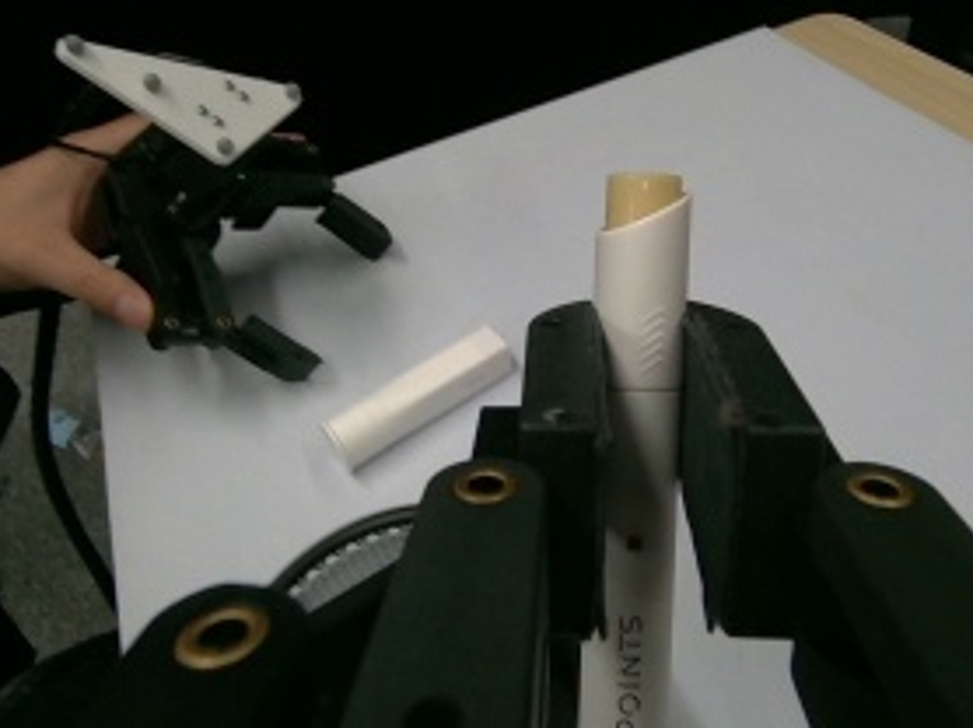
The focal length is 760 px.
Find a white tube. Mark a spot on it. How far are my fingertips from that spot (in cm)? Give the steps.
Where the fingertips would meet: pixel (622, 352), depth ≈ 11.2 cm
White tube: pixel (474, 365), depth ≈ 34.4 cm
Forward = object depth - fingertip depth = 34.4 - 11.2 = 23.2 cm
Right of the fingertips ≈ -4.9 cm
Down from the fingertips ≈ 2.0 cm
Straight-line distance = sqrt(forward^2 + right^2 + down^2) = sqrt(23.2^2 + (-4.9)^2 + 2.0^2) = 23.8 cm
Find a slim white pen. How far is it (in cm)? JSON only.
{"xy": [649, 204], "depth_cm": 9.2}
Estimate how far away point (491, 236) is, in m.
0.44
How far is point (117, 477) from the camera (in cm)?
33.9
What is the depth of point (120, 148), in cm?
34.3
